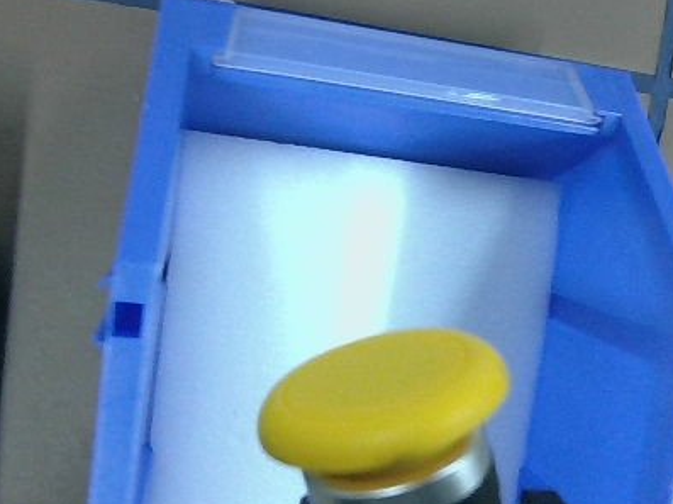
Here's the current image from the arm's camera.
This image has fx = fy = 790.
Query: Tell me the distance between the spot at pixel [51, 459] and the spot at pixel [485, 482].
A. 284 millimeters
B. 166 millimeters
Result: A.
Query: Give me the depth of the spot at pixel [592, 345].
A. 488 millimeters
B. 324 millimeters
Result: B.
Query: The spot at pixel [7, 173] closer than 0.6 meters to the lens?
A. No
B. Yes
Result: B.
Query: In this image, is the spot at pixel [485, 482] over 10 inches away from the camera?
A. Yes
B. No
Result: B.
